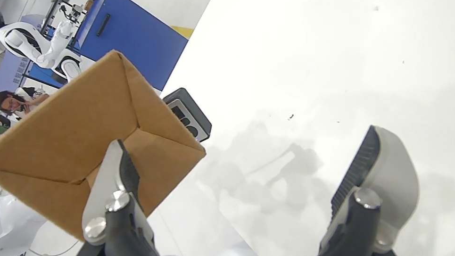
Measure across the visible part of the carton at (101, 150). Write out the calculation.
True span ≈ 8.8 cm
Edges: (33, 208), (161, 100)
Apparent span = √((161 − 33)² + (208 − 100)²) = 167 px
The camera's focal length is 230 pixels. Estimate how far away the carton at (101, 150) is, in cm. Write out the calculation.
Depth = focal length × true span / apparent span = 230 × 8.8 / 167 = 12.1 cm
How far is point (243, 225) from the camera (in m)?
0.368
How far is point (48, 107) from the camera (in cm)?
10.3
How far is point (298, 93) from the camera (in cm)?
38.3
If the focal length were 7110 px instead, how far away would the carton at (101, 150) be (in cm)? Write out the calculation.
Depth = focal length × true span / apparent span = 7110 × 8.8 / 167 = 374.7 cm
